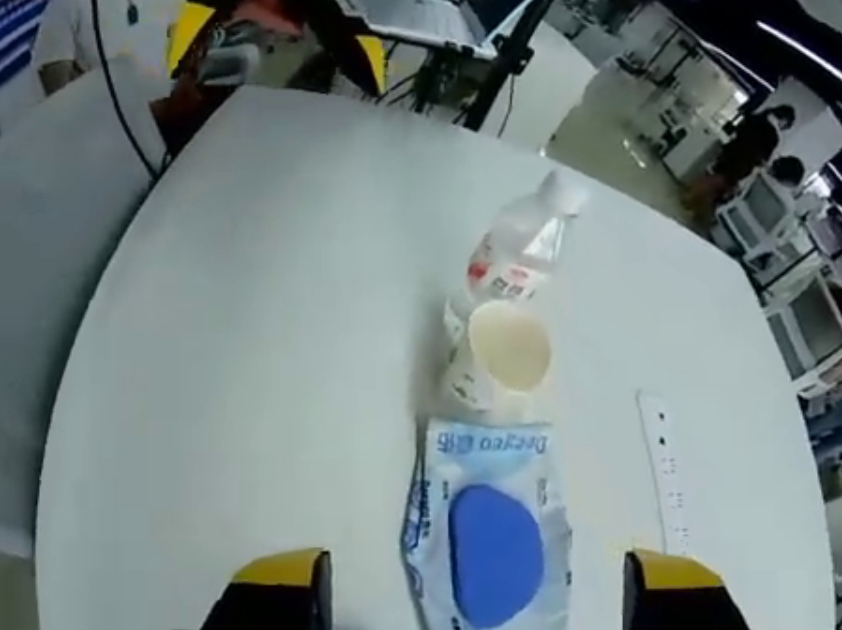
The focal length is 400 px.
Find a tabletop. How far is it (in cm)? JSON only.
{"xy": [242, 374], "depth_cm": 26.5}
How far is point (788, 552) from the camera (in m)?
0.443
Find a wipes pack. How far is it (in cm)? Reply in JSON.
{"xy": [496, 550], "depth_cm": 27.3}
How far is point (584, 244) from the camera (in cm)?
52.6
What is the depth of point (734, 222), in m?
2.046
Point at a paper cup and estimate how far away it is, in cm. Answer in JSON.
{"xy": [496, 353], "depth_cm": 26.8}
